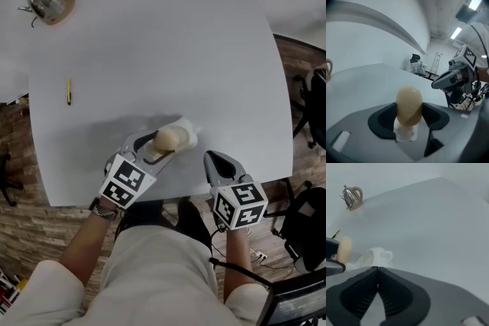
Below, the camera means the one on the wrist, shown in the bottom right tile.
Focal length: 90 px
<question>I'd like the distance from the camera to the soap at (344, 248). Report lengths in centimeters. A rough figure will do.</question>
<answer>It's about 13 centimeters away.</answer>
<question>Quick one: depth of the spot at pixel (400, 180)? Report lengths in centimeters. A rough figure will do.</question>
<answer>66 centimeters from the camera.</answer>
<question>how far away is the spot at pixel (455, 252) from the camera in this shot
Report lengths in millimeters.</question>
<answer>The depth is 219 millimeters.</answer>
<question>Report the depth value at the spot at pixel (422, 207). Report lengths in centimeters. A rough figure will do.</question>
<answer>Depth: 38 centimeters.</answer>
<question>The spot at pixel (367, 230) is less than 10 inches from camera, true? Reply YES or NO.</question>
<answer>NO.</answer>
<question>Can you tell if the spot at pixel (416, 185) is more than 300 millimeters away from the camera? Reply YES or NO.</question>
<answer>YES.</answer>
